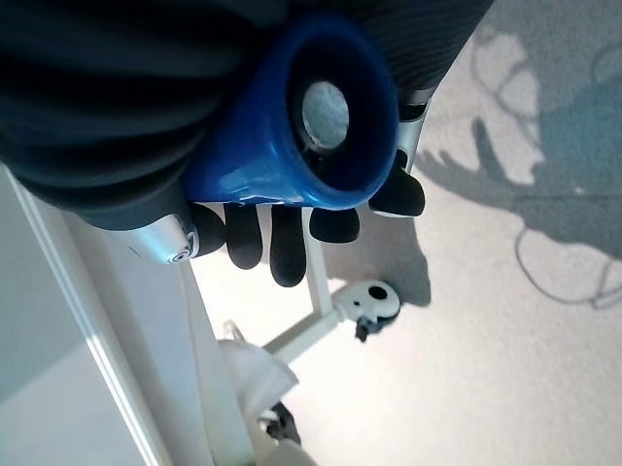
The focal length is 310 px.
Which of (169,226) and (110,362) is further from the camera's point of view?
(110,362)

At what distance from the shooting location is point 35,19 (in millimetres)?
36

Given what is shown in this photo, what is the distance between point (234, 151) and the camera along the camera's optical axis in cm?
6.5

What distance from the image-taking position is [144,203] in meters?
0.076

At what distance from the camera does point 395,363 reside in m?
0.652

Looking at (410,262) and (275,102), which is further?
(410,262)

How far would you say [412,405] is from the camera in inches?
25.96

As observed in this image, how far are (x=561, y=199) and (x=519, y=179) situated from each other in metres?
0.054

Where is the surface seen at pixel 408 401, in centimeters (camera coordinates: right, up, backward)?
(24.4, -33.3, -66.5)

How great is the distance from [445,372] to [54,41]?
677 mm

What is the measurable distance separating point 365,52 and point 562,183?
46.1 cm

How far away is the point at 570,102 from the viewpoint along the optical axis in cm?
35.7

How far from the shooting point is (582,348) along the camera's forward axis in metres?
0.426

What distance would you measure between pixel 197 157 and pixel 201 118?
2.1 centimetres

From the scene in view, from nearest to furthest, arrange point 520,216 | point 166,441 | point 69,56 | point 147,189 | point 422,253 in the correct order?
point 69,56 → point 147,189 → point 166,441 → point 520,216 → point 422,253

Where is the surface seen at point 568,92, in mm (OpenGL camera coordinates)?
(319, 181, -356)

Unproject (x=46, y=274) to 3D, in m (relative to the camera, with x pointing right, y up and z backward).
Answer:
(-0.126, -0.014, -0.156)

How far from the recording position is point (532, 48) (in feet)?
1.182

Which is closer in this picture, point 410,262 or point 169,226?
point 169,226

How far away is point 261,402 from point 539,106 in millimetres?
503

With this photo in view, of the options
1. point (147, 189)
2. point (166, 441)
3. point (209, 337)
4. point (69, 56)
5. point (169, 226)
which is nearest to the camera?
point (69, 56)

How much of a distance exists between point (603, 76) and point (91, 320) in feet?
1.754

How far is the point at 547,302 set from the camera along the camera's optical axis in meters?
0.437
